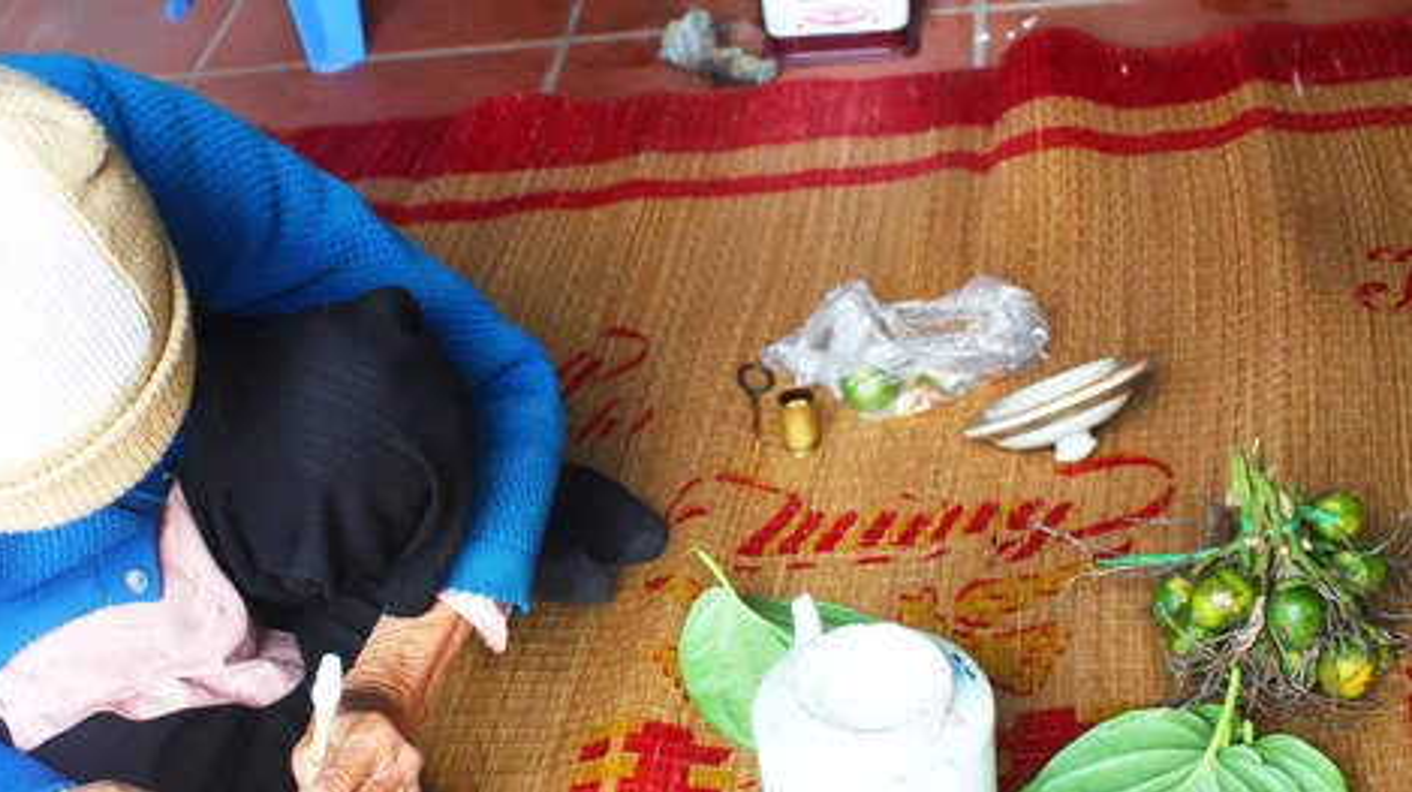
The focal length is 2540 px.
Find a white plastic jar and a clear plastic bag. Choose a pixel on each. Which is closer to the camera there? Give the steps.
White plastic jar: at (880, 784), depth: about 133.8 cm
Clear plastic bag: at (913, 344), depth: about 188.6 cm
Comparison: 133.8 < 188.6
Answer: white plastic jar
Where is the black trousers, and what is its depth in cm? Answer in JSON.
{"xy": [323, 573], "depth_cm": 149.3}
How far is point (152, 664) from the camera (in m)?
1.568
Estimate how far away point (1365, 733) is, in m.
1.543
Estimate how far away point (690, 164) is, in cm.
219.9
